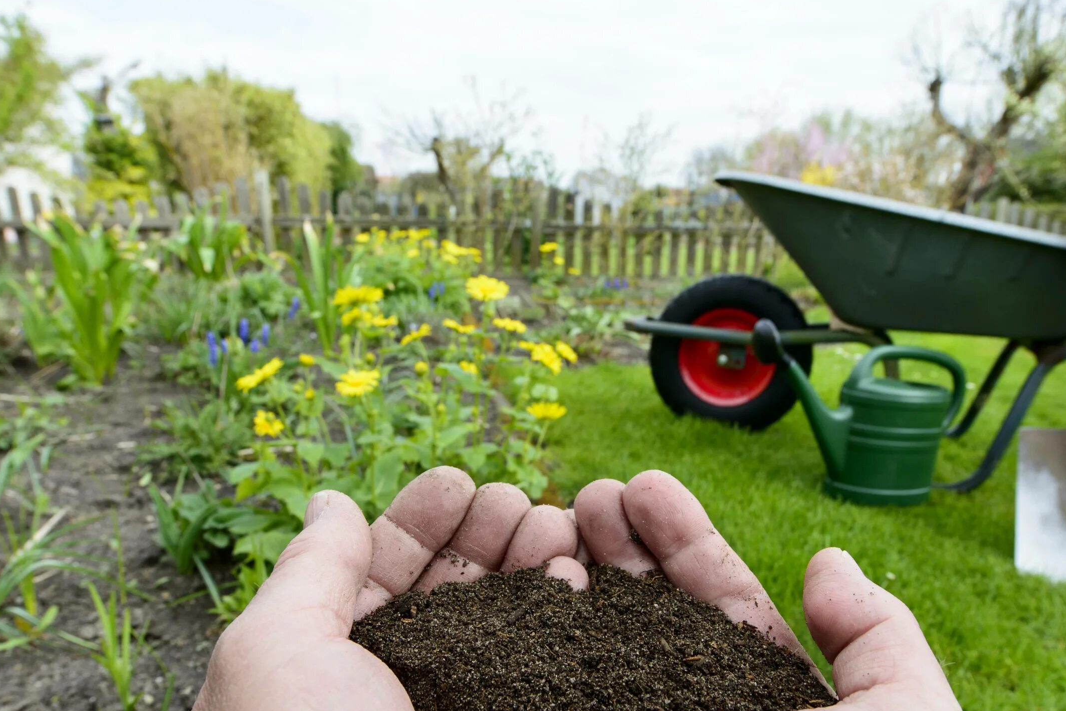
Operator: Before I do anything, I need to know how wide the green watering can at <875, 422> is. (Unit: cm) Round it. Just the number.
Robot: 41
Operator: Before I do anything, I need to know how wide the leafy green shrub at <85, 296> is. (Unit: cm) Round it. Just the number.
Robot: 45
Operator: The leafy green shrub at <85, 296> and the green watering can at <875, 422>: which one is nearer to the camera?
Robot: green watering can
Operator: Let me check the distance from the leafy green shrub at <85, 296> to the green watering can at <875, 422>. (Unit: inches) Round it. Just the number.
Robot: 109
